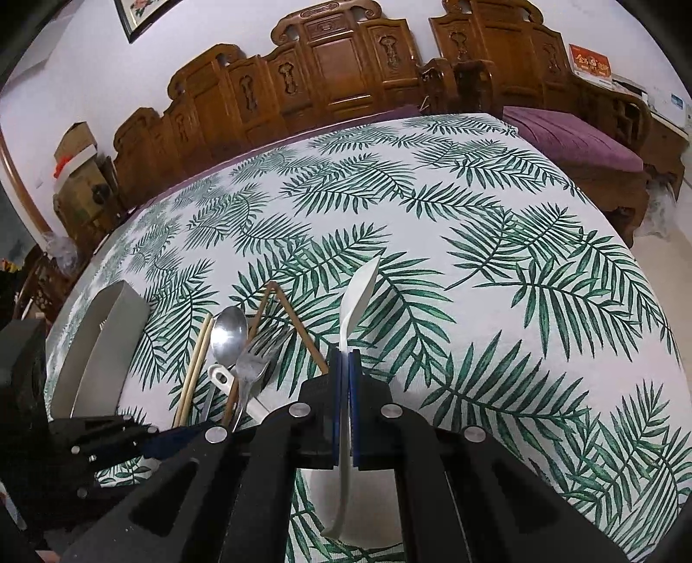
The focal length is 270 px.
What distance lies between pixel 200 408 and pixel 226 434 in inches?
5.80

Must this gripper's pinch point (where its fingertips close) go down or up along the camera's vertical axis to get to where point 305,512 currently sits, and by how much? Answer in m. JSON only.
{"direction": "down", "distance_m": 0.090}

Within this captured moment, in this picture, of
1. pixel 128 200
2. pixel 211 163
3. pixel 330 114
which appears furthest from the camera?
pixel 128 200

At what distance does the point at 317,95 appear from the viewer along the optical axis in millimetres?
978

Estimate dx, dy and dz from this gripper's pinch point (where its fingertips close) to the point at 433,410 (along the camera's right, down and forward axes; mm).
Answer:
(50, 32, 7)

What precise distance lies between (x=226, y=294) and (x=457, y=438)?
25.0 centimetres

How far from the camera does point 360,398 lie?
87mm

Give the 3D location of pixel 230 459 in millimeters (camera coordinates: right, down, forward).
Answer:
(-32, 47, 60)

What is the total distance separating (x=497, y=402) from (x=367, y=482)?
0.085 m

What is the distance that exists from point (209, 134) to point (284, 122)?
1.516 ft

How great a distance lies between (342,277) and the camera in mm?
225

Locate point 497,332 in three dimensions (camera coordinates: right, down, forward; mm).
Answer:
(101, 26, 154)

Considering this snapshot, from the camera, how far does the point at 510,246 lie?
0.196 meters

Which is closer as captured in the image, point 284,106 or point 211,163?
point 284,106

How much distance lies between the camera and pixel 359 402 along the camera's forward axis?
0.085 metres

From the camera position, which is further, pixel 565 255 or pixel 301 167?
pixel 301 167

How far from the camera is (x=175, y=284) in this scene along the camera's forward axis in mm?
307

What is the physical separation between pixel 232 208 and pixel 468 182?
35.1cm

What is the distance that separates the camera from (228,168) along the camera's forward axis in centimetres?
61.4

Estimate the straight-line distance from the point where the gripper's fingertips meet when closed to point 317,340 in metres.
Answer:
0.066

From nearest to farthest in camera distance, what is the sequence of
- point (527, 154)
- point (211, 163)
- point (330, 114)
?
point (527, 154) → point (330, 114) → point (211, 163)

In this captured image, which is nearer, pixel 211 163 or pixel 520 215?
pixel 520 215

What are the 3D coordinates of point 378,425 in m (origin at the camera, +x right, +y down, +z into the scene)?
(0.010, 0.042, 0.075)

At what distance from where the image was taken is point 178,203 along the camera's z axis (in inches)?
22.54

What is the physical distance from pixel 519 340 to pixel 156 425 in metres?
0.297

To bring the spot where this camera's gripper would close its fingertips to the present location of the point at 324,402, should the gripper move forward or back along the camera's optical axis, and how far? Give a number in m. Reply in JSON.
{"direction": "back", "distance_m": 0.046}

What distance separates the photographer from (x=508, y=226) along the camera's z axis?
211 mm
